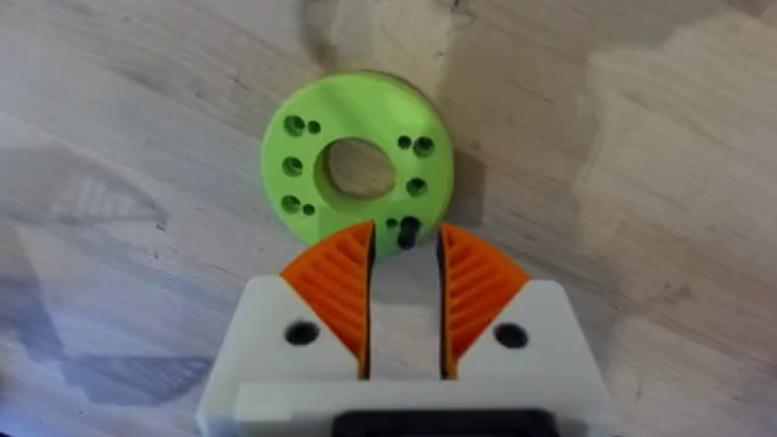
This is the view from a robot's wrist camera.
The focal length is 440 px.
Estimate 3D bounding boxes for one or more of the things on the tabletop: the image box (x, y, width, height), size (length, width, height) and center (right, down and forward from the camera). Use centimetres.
green plastic ring: [261, 72, 192, 187], [8.5, 8.1, 2.1], [-1.4, -2.7, 20.8] cm

